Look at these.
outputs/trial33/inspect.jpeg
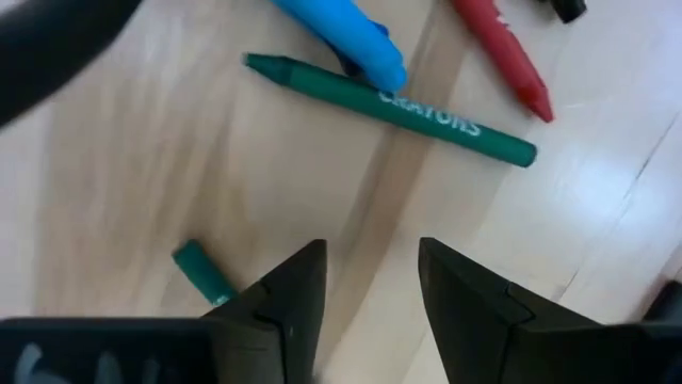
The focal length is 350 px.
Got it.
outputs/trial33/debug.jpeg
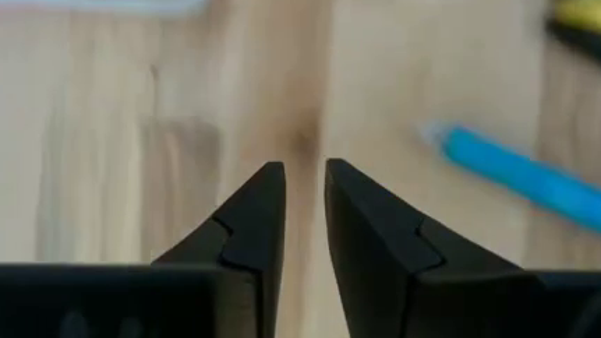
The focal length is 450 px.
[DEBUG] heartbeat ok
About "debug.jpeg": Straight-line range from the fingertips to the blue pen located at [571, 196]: 12.6 cm.
